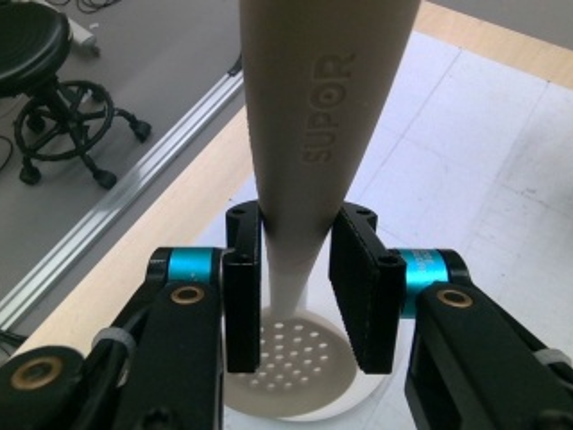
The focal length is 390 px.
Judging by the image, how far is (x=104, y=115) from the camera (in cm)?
122.5

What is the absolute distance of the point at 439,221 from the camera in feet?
1.520

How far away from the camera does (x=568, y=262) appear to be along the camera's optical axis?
0.440 meters

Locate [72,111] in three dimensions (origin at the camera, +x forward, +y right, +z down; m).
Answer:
(1.179, -0.677, -0.326)

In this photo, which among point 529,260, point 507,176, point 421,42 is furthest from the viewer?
point 421,42

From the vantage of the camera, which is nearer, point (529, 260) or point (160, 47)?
point (529, 260)

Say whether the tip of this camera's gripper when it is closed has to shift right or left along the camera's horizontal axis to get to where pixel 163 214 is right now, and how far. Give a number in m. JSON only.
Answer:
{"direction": "left", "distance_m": 0.155}

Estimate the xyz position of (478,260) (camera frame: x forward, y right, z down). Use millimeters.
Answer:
(441, 211, 50)

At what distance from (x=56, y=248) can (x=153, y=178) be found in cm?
37.5

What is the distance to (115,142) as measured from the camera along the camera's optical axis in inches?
52.82

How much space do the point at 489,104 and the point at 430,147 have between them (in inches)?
4.47

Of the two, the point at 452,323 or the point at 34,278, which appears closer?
the point at 452,323

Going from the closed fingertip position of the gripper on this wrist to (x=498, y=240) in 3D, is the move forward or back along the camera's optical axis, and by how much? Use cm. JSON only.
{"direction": "forward", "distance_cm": 33.8}

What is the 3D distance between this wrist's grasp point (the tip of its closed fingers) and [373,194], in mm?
381

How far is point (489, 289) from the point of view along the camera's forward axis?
1.401ft

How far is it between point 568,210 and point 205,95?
1207mm

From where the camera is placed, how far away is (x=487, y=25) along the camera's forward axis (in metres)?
0.627

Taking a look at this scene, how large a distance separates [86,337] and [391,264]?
0.415 m

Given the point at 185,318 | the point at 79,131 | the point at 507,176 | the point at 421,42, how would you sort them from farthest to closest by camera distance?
the point at 79,131 > the point at 421,42 > the point at 507,176 > the point at 185,318

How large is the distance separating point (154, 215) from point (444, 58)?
46.9 centimetres

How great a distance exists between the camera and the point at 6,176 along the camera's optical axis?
1.293 metres

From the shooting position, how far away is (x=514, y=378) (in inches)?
2.07

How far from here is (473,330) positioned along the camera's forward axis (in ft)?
0.203

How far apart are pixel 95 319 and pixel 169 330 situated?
409mm

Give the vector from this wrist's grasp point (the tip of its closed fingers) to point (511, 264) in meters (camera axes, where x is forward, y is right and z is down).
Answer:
(0.325, 0.242, 0.046)

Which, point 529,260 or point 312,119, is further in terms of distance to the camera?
point 529,260

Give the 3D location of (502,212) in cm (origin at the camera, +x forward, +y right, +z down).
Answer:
(46.9, 25.0, -0.3)
